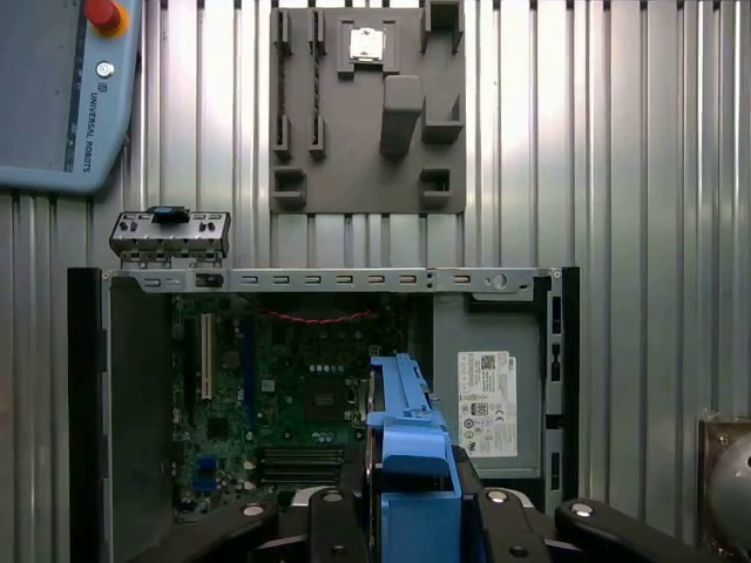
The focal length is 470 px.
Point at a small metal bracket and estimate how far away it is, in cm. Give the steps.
Location: (170, 231)
Opposite edges: (109, 237), (228, 237)
Size in pixels = 228 - 109 = 119 px
Actual size ≈ 9.3 cm
Depth = focal length · actual size / size in pixels = 470 · 9.3 / 119 = 36.7 cm
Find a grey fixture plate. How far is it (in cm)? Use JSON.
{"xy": [370, 112], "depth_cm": 48.9}
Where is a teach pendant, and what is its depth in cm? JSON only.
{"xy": [60, 95], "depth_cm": 46.4}
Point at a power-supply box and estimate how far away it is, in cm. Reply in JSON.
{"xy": [488, 394], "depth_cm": 33.9}
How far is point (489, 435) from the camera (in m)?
0.339
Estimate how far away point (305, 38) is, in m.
0.485
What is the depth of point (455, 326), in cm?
33.9
